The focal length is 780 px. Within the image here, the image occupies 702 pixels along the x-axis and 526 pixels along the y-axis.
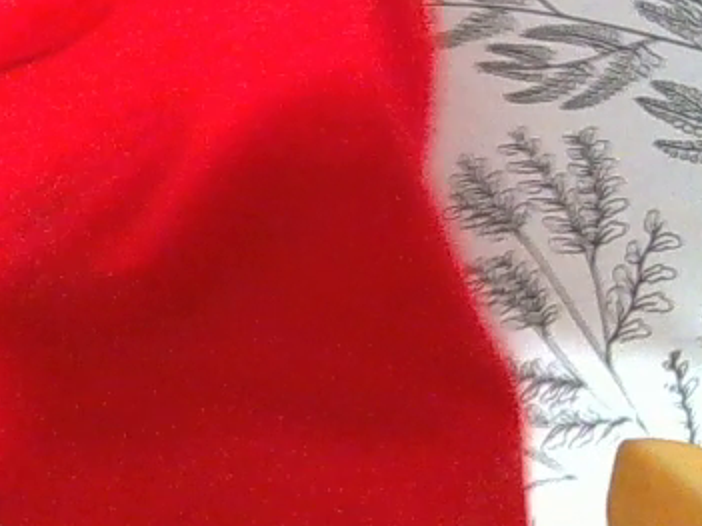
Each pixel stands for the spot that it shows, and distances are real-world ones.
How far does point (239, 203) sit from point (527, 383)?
0.194ft

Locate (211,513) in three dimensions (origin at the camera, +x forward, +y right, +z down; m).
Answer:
(0.128, -0.023, 0.040)

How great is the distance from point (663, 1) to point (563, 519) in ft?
0.294

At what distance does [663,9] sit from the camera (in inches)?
5.11

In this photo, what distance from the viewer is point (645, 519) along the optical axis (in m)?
0.093

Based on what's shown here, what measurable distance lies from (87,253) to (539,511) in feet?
0.291

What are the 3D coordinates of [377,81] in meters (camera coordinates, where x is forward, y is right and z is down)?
(0.118, 0.004, -0.028)

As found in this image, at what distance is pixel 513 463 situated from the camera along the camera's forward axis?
136 millimetres

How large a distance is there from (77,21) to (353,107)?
0.149 feet

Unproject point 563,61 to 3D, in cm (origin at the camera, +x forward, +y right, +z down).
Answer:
(13.2, 3.6, -3.4)

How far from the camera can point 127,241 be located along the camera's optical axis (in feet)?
0.401

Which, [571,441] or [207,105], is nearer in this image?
[207,105]

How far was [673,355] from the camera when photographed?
0.138 m

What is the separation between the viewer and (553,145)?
0.134 metres

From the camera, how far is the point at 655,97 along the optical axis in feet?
0.433

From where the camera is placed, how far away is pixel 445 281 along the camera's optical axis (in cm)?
13.0

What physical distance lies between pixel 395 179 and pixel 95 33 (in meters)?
0.053

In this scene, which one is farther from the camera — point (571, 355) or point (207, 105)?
point (571, 355)

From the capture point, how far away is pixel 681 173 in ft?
0.438

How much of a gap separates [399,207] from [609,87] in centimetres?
4.2
